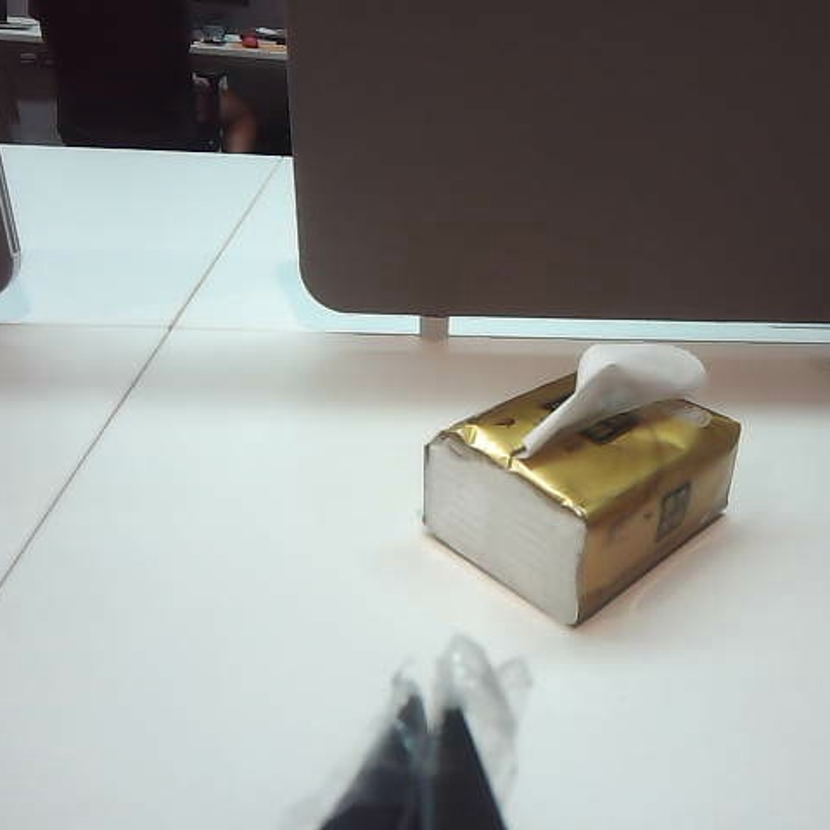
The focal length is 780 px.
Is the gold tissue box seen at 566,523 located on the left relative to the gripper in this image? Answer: no
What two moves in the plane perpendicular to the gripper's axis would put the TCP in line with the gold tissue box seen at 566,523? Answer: right: 3.3 cm, down: 11.8 cm
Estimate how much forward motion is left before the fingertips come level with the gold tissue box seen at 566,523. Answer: 20.0 cm
